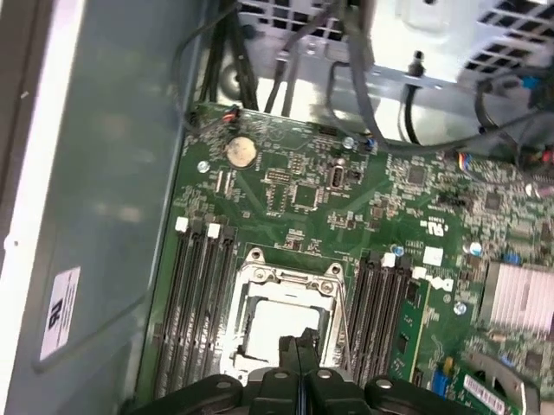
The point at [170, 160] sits 222 millimeters from the camera.
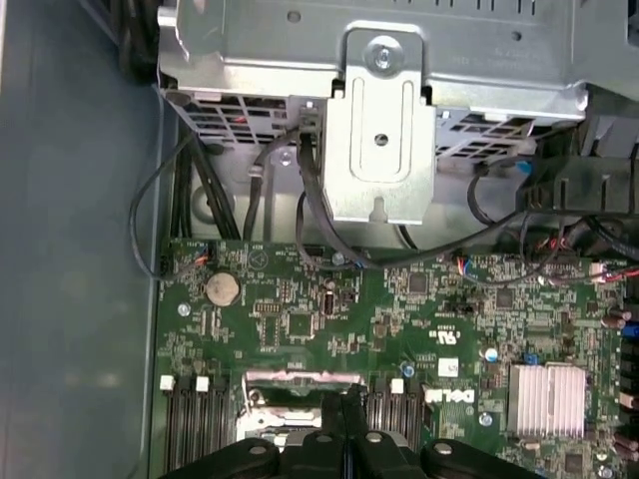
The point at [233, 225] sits 259 millimeters from the camera.
